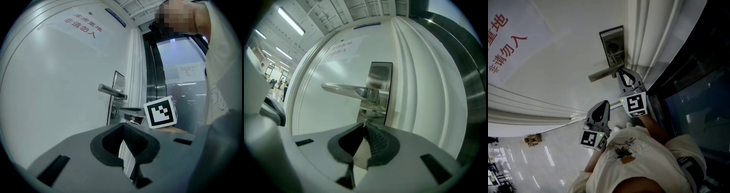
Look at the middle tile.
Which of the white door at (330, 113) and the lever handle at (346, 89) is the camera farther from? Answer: The white door is deeper.
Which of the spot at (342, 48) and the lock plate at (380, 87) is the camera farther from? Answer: The spot at (342, 48) is deeper.
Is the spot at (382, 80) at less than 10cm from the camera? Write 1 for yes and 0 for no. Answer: 0
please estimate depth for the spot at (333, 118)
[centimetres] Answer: The depth is 16.8cm.
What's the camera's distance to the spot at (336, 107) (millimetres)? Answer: The spot at (336, 107) sits about 174mm away.
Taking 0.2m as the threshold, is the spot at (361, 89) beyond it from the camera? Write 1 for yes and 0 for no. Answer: 0
